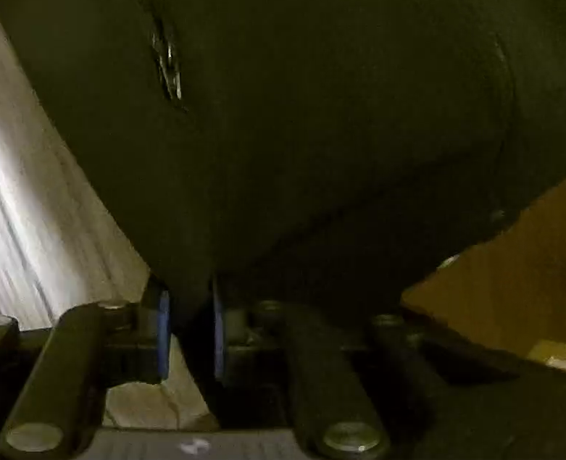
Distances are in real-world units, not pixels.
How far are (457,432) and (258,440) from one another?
26mm

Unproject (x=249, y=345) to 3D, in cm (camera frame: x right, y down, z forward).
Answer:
(-0.6, 2.2, 10.4)

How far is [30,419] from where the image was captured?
66mm

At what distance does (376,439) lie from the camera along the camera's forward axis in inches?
2.66

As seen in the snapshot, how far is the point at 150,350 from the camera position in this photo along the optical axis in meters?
0.105

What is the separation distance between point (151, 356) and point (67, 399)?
3.4cm

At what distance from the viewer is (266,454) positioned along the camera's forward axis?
0.212ft

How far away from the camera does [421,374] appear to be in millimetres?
83

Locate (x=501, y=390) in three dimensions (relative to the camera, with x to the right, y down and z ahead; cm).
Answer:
(3.3, 2.5, 7.5)

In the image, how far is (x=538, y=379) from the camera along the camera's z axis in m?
0.077

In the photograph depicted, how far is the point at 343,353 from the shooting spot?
92 mm

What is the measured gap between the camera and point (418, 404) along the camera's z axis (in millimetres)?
76

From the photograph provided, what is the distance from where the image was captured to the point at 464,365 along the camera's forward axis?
9.0 cm

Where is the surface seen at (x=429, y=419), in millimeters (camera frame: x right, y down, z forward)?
(21, 27, 72)
